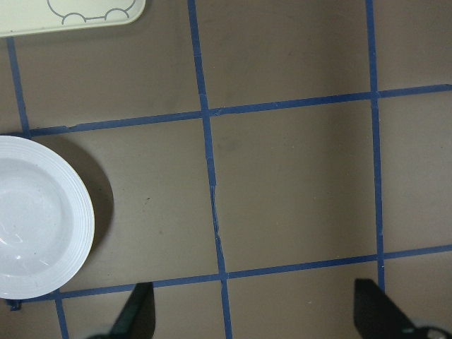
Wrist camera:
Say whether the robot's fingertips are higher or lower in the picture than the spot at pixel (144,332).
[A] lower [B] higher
[B] higher

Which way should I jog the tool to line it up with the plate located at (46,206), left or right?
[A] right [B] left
[B] left

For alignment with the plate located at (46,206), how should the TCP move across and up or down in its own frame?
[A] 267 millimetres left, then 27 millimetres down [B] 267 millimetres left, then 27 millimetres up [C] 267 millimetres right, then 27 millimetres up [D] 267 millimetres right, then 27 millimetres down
[A] 267 millimetres left, then 27 millimetres down

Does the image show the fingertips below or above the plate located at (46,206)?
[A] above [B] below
[B] below

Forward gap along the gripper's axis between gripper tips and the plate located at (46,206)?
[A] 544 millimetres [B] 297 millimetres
[B] 297 millimetres

